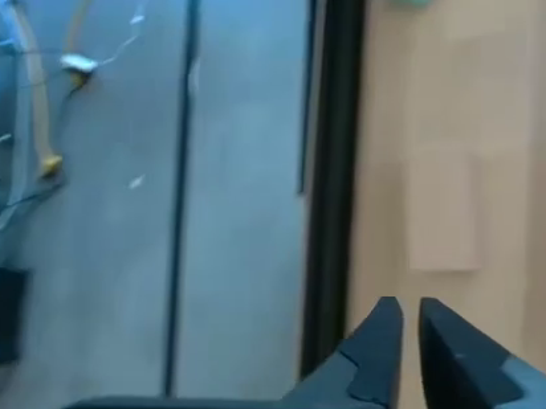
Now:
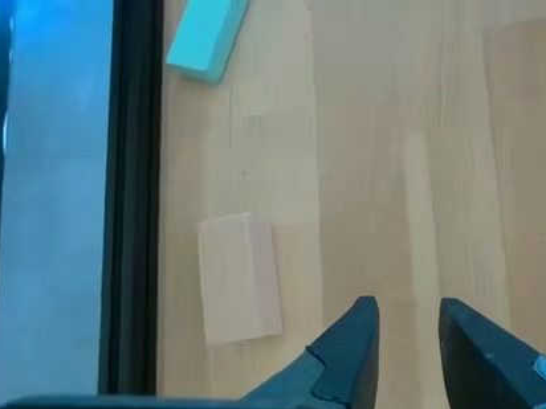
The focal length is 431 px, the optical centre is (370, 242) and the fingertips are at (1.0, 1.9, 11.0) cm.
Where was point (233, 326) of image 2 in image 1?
[437, 256]
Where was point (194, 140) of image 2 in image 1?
[396, 64]
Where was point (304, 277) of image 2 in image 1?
[507, 212]
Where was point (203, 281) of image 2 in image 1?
[410, 209]
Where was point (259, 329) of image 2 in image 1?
[462, 262]
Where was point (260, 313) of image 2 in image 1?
[462, 248]
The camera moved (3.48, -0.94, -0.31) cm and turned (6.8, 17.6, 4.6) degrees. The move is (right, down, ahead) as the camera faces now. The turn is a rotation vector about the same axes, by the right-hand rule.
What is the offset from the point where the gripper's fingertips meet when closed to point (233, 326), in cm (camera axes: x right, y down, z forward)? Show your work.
Match in image 1: (437, 256)
Lens distortion: small
Without the rotation = (437, 256) rotated by (-6.8, -17.6, -4.6) degrees = (307, 308)
Shift in x = 307 - 233 = 74 px
Pixels from centre = 307 - 370 = -63 px
Depth = (focal length × move right - pixels from centre × move ahead) / shift = (431 × 3.48 - (-63) × (-0.31)) / 74 = (1499.88 - 19.53) / 74 = 1480.35 / 74 = 20.0 cm
Right of the camera = (x - centre x) × depth / focal length = (233 - 370) × 20.0 / 431 = -6.4 cm
Down from the camera = (y - centre y) × depth / focal length = (326 - 242) × 20.0 / 431 = 3.9 cm
From the fingertips = (right, down, depth) - fingertips = (-6.4, 3.9, 20.0) - (1.0, 1.9, 11.0) = (-7.4, 2.0, 9.0) cm
Between the fingers? no
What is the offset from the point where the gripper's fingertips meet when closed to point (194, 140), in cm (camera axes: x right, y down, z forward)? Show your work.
Match in image 1: (396, 64)
Lens distortion: small
Without the rotation = (396, 64) rotated by (-6.8, -17.6, -4.6) degrees = (251, 121)
Shift in x = 251 - 194 = 57 px
Pixels from centre = 251 - 370 = -119 px
Depth = (focal length × move right - pixels from centre × move ahead) / shift = (431 × 3.48 - (-119) × (-0.31)) / 57 = (1499.88 - 36.89) / 57 = 1462.99 / 57 = 25.7 cm
Right of the camera ≈ -10.6 cm
Down from the camera ≈ -6.1 cm
From the fingertips = (right, down, depth) - fingertips = (-10.6, -6.1, 25.7) - (1.0, 1.9, 11.0) = (-11.6, -8.0, 14.7) cm
Between the fingers? no
